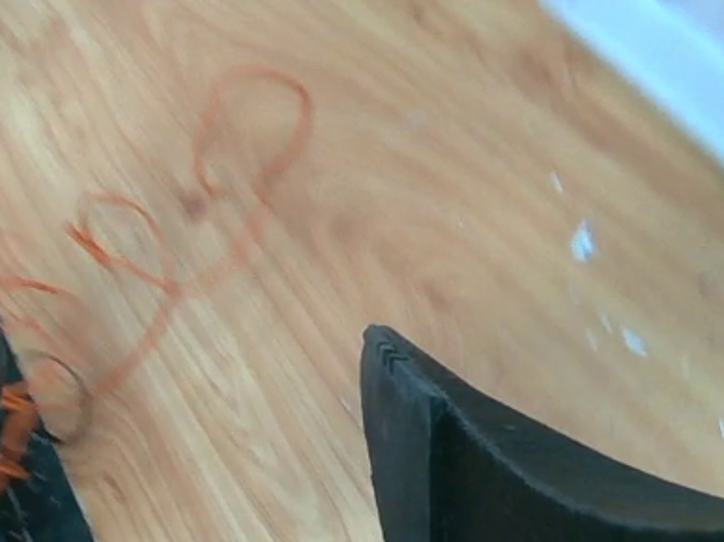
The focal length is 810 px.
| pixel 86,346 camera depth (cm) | 36.5 |
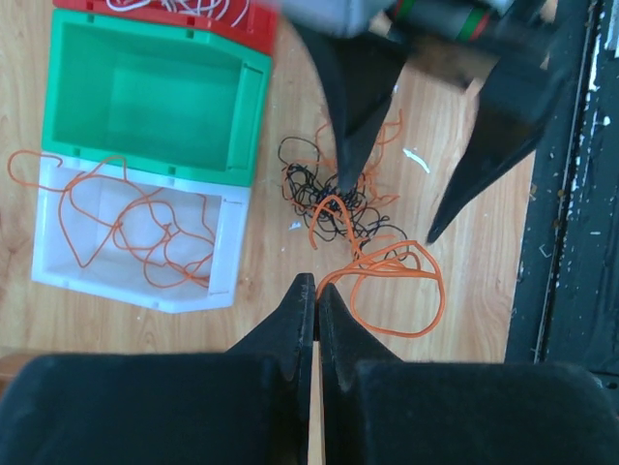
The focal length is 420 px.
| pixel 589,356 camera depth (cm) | 40.6 |
